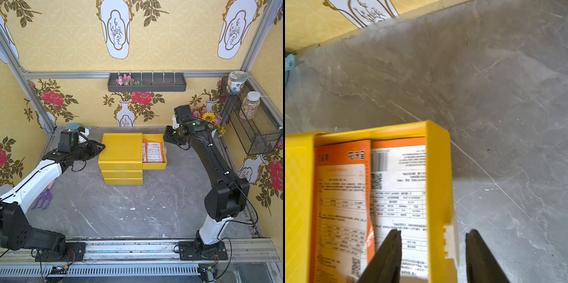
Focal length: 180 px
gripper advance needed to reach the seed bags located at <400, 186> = 9.1 centimeters
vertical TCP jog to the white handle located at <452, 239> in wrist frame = down by 4.5 centimeters
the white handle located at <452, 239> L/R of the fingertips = right
